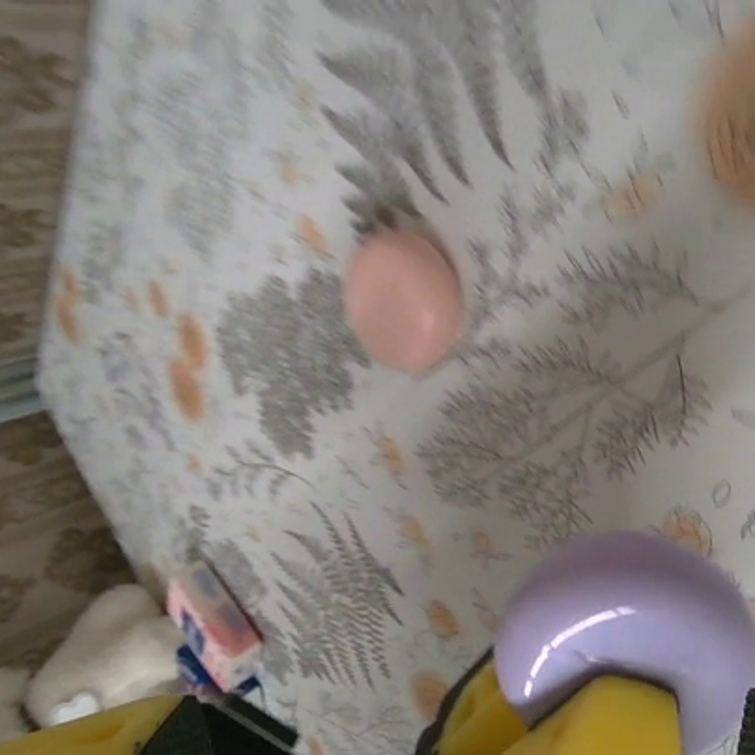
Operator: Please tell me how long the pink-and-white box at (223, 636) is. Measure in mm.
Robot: 87 mm
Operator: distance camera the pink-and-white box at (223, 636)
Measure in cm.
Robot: 47.2 cm
